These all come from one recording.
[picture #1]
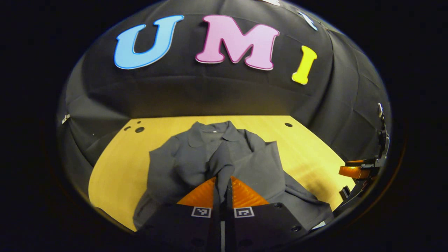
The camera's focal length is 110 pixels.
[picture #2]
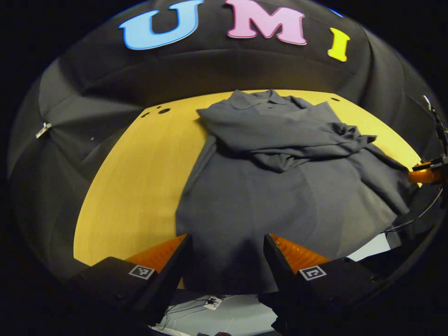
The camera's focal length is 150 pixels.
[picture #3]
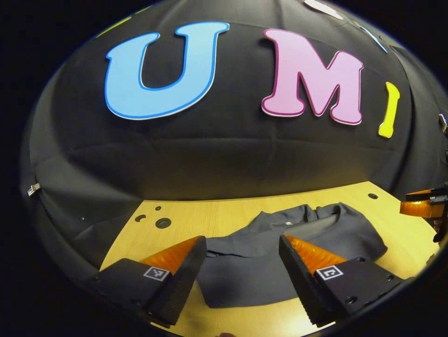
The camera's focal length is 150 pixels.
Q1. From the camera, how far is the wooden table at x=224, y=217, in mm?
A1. Approximately 443mm.

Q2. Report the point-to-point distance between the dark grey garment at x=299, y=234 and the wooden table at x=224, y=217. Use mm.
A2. Approximately 233mm.

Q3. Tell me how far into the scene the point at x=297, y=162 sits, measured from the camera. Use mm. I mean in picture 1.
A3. Approximately 361mm.

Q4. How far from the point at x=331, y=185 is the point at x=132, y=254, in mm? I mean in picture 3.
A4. Approximately 756mm.

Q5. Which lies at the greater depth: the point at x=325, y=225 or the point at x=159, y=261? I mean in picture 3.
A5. The point at x=325, y=225.

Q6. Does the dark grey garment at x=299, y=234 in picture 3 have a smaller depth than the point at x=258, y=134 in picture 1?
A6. Yes.

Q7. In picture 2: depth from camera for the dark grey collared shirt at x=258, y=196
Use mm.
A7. Approximately 214mm.

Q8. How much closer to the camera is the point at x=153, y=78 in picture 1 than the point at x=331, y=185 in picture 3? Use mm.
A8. 116mm.

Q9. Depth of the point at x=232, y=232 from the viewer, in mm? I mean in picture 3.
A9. Approximately 380mm.

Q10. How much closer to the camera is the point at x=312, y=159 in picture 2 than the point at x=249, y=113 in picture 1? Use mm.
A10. 409mm.

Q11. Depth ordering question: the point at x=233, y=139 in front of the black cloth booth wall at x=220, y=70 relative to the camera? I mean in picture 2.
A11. Yes.

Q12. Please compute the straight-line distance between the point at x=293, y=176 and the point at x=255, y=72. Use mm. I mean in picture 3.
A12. Approximately 379mm.

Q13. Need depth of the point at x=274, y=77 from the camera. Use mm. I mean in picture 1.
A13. Approximately 482mm.

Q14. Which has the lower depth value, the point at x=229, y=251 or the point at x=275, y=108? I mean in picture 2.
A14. The point at x=229, y=251.

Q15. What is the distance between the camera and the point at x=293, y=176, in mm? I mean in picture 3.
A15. Approximately 464mm.

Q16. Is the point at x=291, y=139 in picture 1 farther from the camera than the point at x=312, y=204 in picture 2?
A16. Yes.

